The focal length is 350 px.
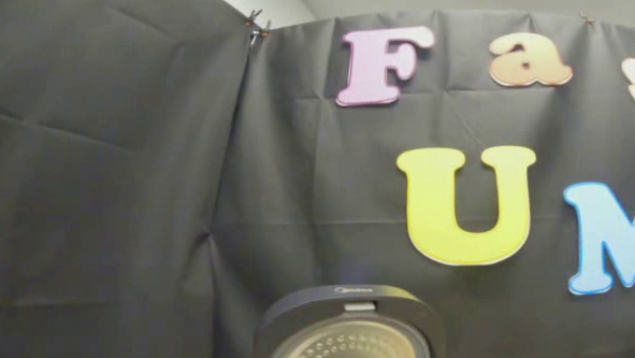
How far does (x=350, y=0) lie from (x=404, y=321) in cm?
294.3

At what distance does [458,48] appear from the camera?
93.6 centimetres

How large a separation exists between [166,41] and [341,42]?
22.51 inches

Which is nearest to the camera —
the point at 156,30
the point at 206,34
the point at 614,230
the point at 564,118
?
the point at 614,230

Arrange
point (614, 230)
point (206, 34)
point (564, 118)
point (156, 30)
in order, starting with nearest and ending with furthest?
point (614, 230)
point (564, 118)
point (156, 30)
point (206, 34)

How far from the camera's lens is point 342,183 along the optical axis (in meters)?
0.885

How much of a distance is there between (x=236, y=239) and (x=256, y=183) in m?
0.182

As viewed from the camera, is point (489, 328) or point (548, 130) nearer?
point (489, 328)

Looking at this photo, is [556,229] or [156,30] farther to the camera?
[156,30]

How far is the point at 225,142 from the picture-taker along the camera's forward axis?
1.061m

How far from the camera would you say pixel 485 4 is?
2148mm

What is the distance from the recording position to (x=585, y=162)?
0.678 metres

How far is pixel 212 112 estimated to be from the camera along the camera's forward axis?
40.73 inches

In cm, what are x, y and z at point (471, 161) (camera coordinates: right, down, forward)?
(37.5, -5.6, 78.8)

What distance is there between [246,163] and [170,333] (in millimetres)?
567

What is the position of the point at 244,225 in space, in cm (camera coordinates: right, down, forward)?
(-20.5, 13.7, 92.9)

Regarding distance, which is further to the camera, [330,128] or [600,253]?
[330,128]

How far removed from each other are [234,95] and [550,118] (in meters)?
0.972

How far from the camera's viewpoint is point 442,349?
1.115 feet

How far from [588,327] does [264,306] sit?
0.827m

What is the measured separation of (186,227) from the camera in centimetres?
87.4

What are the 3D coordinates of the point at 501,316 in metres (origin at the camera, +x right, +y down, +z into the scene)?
(0.410, 0.356, 0.640)

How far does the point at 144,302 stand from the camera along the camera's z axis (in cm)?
70.8
